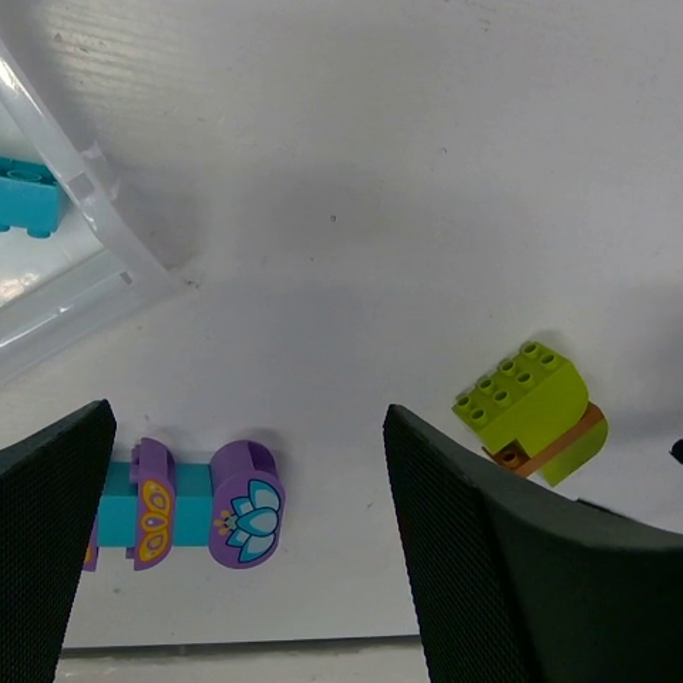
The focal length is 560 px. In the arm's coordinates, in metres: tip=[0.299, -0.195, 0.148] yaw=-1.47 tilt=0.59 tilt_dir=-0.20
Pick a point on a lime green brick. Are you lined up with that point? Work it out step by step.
Lime green brick: at (534, 397)
Where the gripper would land: (206, 293)
Offset right in the picture ~ 0.172 m
Offset up in the picture ~ -0.057 m
Picture right, in the arm's axes = (cos(yaw), sin(yaw)) = (cos(-1.47), sin(-1.47)) = (0.101, -0.995)
Picture up, in the arm's axes = (-sin(yaw), cos(yaw)) = (0.995, 0.101)
Move = offset right * picture right + offset up * picture up = 0.172 * (0.101, -0.995) + (-0.057) * (0.995, 0.101) = (-0.039, -0.177) m
Goal = tip + move = (0.299, -0.195) + (-0.039, -0.177) = (0.260, -0.372) m
Length of the move = sqrt((-0.039)**2 + (-0.177)**2) = 0.181 m
Lined up (within 0.02 m)? 0.181 >= 0.02, so no
